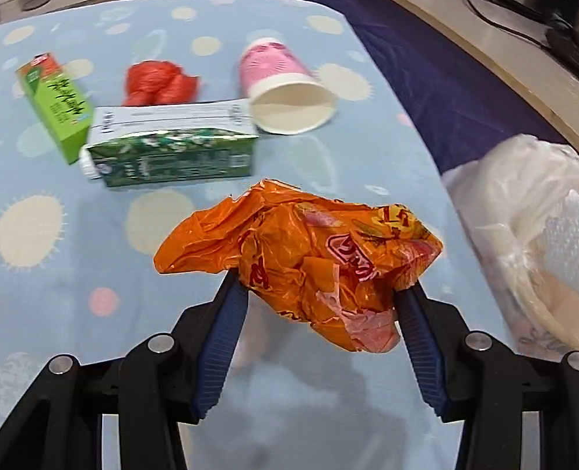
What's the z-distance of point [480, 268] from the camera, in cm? 26.7 cm
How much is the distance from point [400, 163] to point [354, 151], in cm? 4.6 cm
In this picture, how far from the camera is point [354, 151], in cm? 30.8 cm
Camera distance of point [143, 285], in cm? 21.9 cm
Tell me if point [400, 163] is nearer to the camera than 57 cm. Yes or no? yes
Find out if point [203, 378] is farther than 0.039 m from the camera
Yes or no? yes
